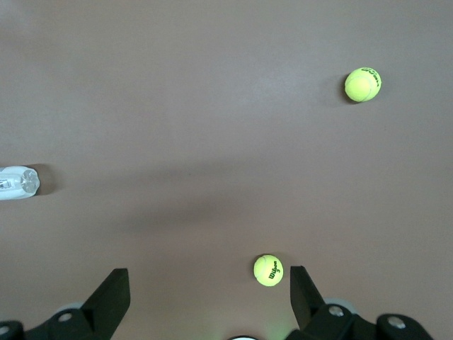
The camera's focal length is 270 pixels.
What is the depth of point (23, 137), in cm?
63.4
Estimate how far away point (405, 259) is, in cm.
65.4
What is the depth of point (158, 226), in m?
0.663
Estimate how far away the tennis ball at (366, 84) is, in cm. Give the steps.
Actual span ~ 6.8 cm
Edge pixels: (345, 84), (381, 84)
Span in pixels = 381 - 345 = 36 px
Distance = focal length * actual span / span in pixels = 270 * 6.8 / 36 = 51.0 cm
